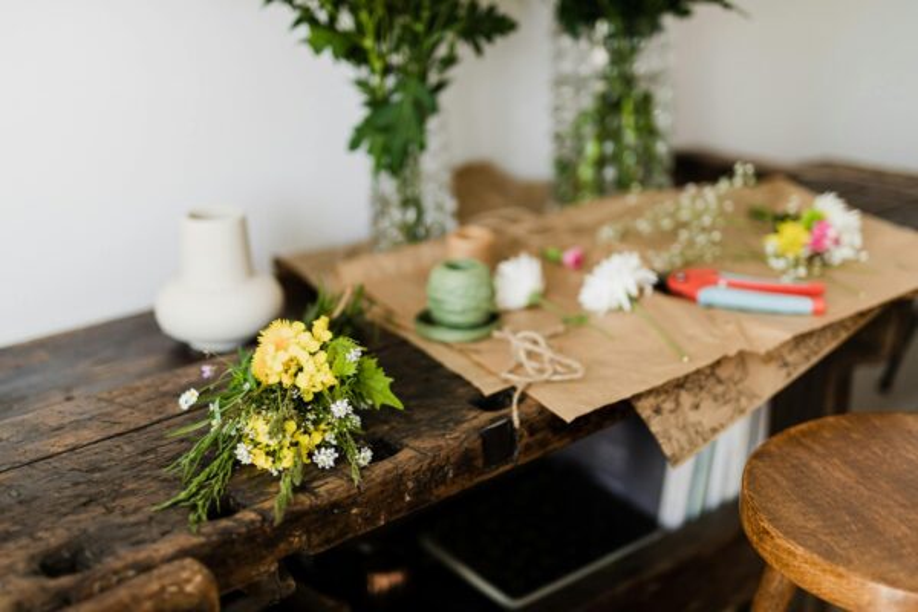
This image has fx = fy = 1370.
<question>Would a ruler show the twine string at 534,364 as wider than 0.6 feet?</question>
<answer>no</answer>
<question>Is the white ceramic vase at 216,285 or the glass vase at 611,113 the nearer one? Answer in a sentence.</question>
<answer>The white ceramic vase at 216,285 and the glass vase at 611,113 differ in depth, and the closer of them is the white ceramic vase.</answer>
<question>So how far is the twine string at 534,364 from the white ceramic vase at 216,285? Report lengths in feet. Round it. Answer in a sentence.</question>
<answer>The vector from the twine string at 534,364 to the white ceramic vase at 216,285 has a length of 1 foot.</answer>
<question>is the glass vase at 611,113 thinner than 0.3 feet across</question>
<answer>no</answer>
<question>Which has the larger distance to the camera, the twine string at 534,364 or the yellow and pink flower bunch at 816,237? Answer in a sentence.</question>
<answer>Between the twine string at 534,364 and the yellow and pink flower bunch at 816,237, the greater distance from the camera belongs to the yellow and pink flower bunch.</answer>
